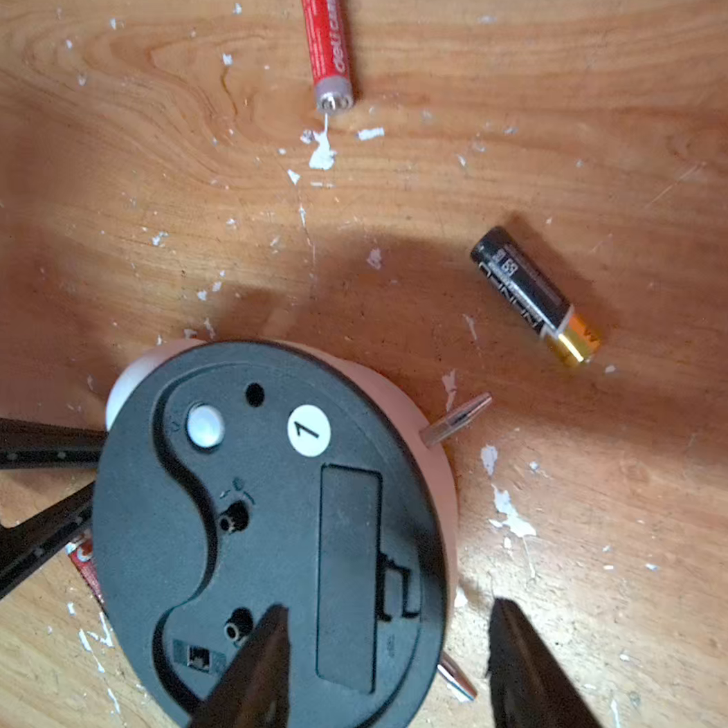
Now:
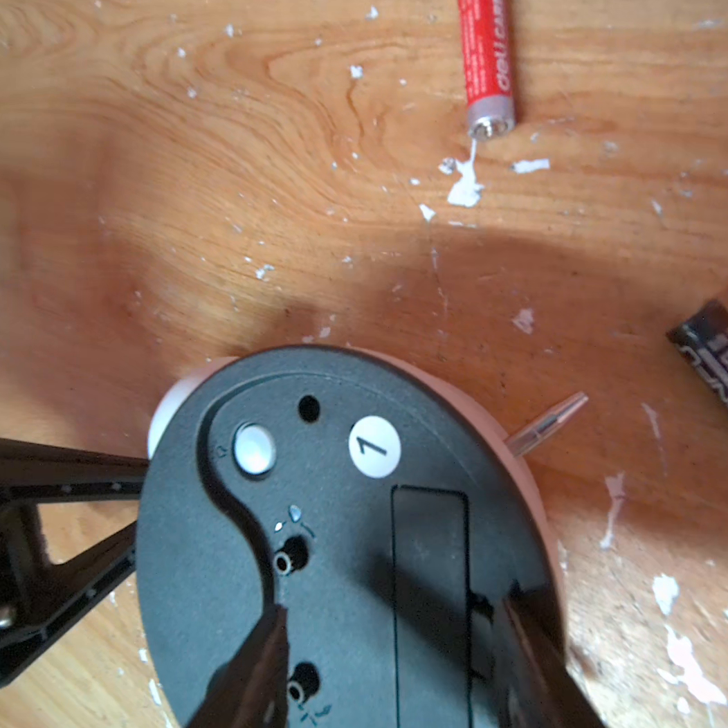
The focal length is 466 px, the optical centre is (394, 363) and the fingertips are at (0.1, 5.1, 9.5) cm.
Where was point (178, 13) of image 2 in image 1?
[63, 7]
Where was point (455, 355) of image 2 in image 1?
[324, 294]
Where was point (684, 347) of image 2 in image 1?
[480, 263]
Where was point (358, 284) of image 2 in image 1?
[242, 242]
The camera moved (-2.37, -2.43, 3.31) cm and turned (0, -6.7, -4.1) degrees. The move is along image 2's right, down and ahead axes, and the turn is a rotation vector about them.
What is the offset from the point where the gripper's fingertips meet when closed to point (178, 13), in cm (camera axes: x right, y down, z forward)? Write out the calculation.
Same point in image 1: (63, 7)
Lens distortion: small, but non-square pixels can throw off triangulation
Depth ≈ 19.8 cm
Right of the camera ≈ -9.2 cm
Down from the camera ≈ -13.9 cm
From the fingertips = (right, down, depth) − fingertips = (-9.2, -13.9, 19.8) − (0.1, 5.1, 9.5) = (-9.3, -19.0, 10.3) cm
Would closing now pinch that exact spot? no
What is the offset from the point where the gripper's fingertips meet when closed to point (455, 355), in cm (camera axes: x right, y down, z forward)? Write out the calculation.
Same point in image 1: (324, 294)
Lens distortion: small
Corrected for the turn = (324, 294) rotated by (0, 6.7, 4.1) degrees = (384, 292)
Disparity in x = 384 − 455 = -71 px
Pixels from centre = 384 − 394 = -10 px
Depth = (focal length × move right − pixels from centre × move ahead) ÷ disparity = (466 × (-2.37) − (-10) × 3.31) ÷ (-71) = (-1104.42 − (-33.1)) ÷ (-71) = -1071.32 ÷ (-71) = 15.1 cm
Right of the camera = (x − centre x) × depth ÷ focal length = (455 − 394) × 15.1 ÷ 466 = 2.0 cm
Down from the camera = (y − centre y) × depth ÷ focal length = (355 − 363) × 15.1 ÷ 466 = -0.3 cm
From the fingertips = (right, down, depth) − fingertips = (2.0, -0.3, 15.1) − (0.1, 5.1, 9.5) = (1.9, -5.4, 5.6) cm
Would closing now pinch that exact spot? no
